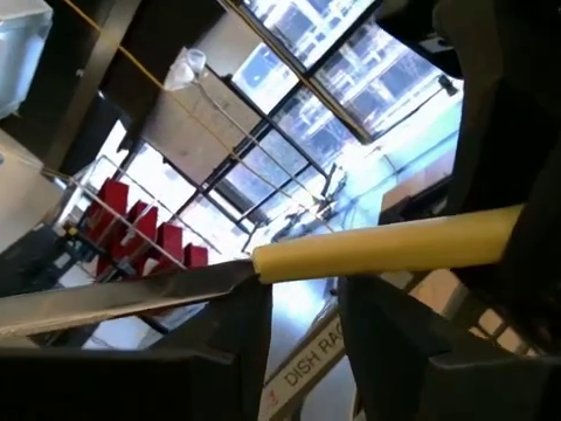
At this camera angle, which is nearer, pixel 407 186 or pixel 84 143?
pixel 407 186

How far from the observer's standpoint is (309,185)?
138.74 inches

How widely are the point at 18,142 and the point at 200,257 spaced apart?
215.6 cm

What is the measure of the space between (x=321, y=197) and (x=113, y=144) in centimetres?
204.1

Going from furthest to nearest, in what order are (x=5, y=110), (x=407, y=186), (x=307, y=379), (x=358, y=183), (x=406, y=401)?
(x=5, y=110)
(x=358, y=183)
(x=407, y=186)
(x=307, y=379)
(x=406, y=401)

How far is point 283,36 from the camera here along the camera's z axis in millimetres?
2986

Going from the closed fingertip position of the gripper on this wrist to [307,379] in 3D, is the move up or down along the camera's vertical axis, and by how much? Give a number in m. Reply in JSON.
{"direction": "down", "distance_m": 0.056}

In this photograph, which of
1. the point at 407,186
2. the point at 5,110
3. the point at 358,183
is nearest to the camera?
the point at 407,186

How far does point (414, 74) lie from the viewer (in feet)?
9.71

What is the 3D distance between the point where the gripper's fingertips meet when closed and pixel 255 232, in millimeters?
3823

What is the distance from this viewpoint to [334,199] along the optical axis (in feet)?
10.29

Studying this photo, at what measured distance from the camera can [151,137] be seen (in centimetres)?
356.0

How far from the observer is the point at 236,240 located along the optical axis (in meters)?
3.96

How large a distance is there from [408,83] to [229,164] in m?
1.70

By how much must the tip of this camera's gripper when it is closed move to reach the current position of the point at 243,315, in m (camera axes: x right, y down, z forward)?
(-0.015, -0.001, -0.040)

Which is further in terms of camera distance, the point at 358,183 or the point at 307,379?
the point at 358,183

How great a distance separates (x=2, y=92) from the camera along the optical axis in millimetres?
3181

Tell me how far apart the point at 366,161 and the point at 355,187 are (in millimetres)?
332

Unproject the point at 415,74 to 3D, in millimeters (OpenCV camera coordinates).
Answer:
(1046, -1058, 2959)

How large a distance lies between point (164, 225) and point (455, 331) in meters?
3.72

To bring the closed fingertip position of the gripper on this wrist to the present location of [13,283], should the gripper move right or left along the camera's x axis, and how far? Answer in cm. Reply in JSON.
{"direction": "left", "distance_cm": 144.5}

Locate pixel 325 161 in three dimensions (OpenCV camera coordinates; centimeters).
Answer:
(40.4, -43.9, 344.6)

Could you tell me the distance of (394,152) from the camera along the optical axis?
2850 millimetres

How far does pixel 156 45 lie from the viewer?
3.16m

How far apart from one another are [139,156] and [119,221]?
0.68 m

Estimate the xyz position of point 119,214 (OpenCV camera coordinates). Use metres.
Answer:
(-1.452, 0.037, 3.375)
